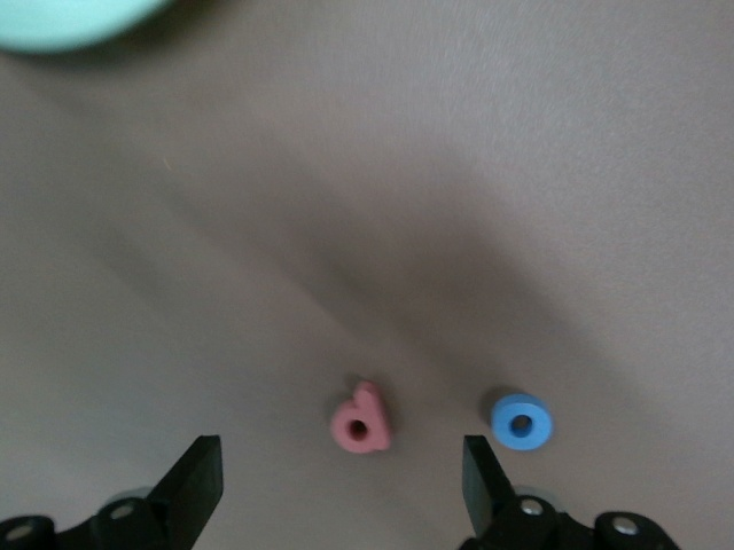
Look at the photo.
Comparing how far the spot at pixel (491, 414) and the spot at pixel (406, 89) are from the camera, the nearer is the spot at pixel (406, 89).
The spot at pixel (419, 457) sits 8.6 inches from the camera.
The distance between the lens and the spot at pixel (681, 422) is 7.5 inches.
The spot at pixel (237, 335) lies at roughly 8.4 inches from the camera.
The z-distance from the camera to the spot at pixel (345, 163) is 7.2 inches.
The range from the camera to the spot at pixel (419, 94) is 6.7 inches.
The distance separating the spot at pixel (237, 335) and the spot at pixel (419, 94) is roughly 5.3 inches.
